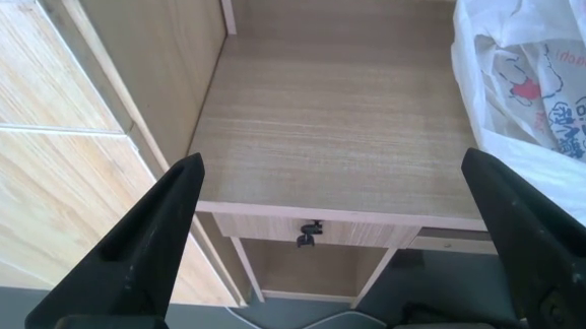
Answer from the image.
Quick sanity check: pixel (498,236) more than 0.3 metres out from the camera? no
